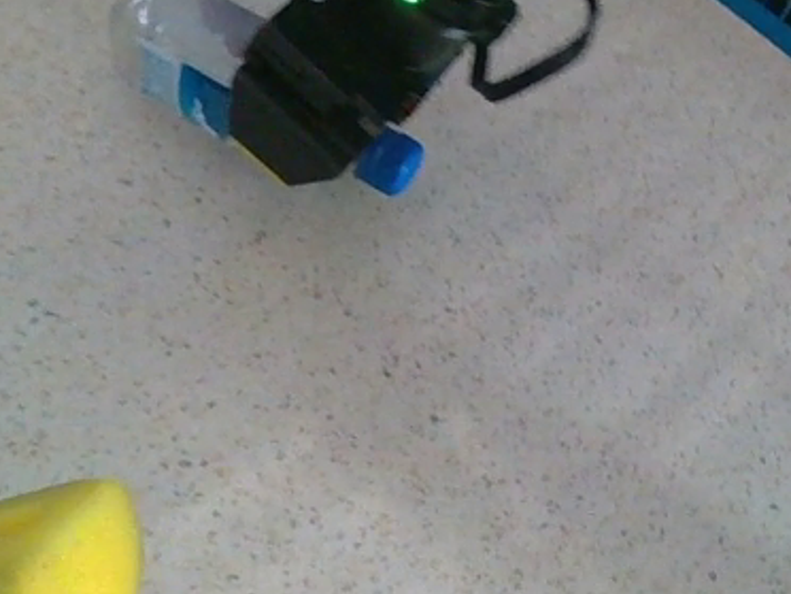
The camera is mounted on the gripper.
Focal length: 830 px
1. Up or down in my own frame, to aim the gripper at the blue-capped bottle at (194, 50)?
down
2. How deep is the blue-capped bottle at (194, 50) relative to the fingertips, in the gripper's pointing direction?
32.1 centimeters
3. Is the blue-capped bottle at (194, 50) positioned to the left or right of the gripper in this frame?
left
